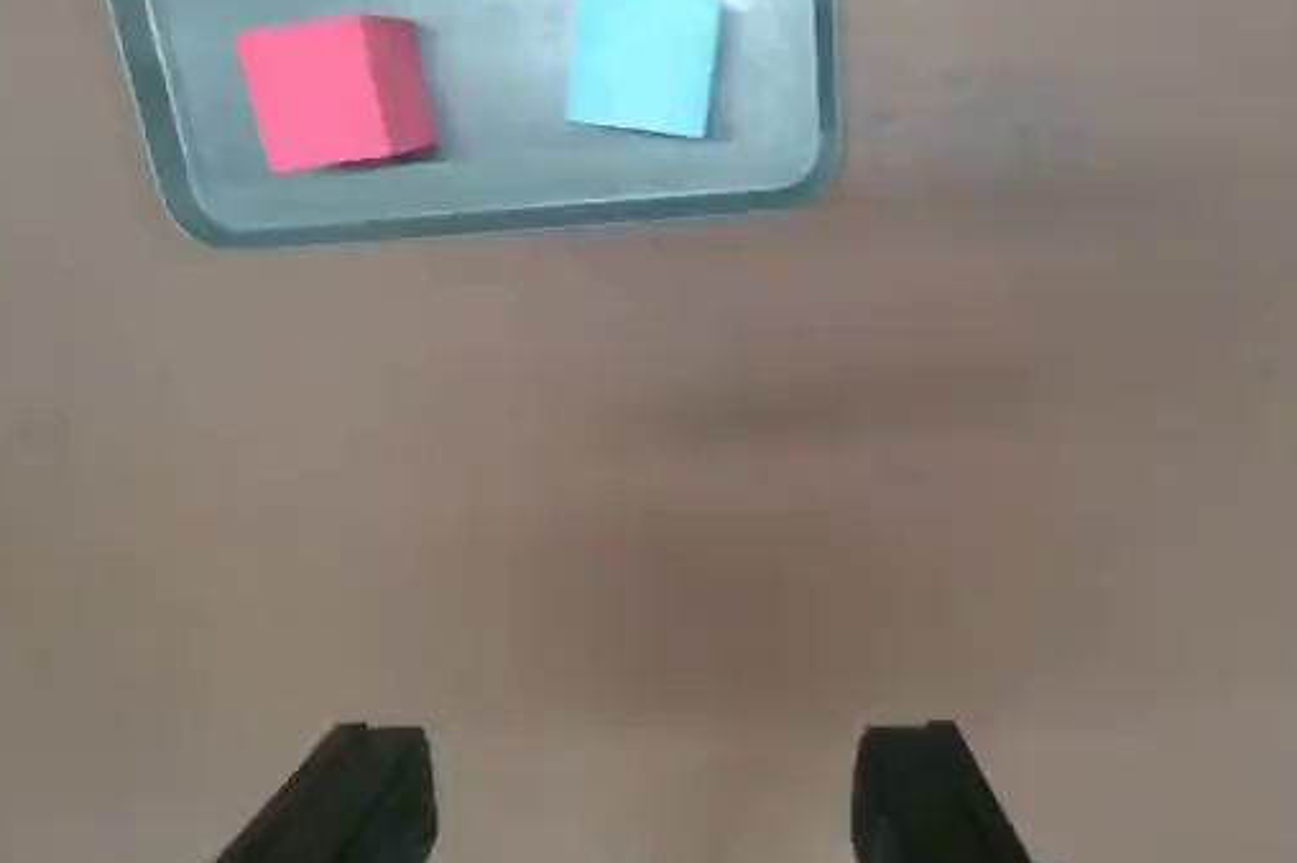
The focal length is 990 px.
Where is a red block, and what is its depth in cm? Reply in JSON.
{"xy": [335, 85], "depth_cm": 42.8}
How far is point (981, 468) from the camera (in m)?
0.542
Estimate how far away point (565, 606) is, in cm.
58.4
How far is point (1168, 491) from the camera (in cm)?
54.1
